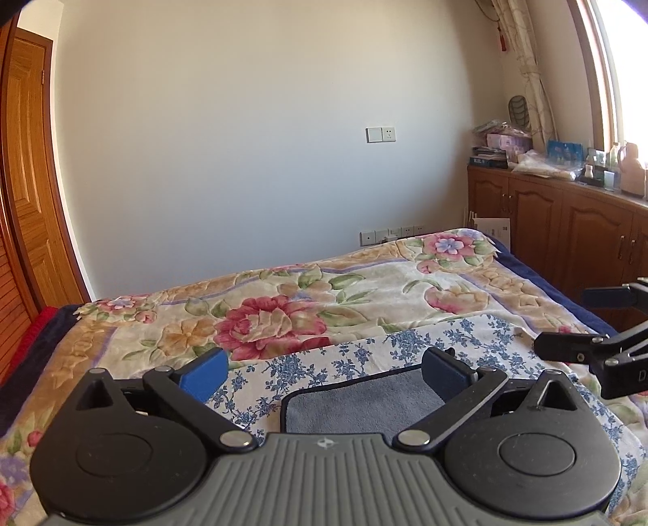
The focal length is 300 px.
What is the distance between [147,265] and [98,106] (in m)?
1.03

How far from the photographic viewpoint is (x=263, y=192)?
1.56 m

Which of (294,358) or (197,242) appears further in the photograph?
(197,242)

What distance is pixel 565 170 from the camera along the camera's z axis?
101.9 cm

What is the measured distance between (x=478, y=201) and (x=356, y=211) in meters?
0.80

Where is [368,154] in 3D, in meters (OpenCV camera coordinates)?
(0.233, -0.709, 1.583)

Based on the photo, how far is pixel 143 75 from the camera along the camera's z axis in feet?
3.70

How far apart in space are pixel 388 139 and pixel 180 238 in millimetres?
1308

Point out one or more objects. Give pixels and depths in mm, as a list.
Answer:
- floral blanket (283, 307): 767 mm
- grey towel (364, 404): 415 mm
- blue-and-white floral cloth (364, 352): 540 mm

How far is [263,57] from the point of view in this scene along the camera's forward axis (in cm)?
125.1

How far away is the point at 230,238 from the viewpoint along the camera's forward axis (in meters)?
1.62

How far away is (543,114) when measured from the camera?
1175mm

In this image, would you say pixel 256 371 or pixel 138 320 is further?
pixel 138 320

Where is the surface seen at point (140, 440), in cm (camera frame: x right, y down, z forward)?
(-4.3, 3.7, 5.2)

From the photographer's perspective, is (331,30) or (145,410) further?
(331,30)

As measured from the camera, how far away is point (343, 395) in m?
0.44

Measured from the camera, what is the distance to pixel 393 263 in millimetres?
906

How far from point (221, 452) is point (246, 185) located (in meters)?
1.62
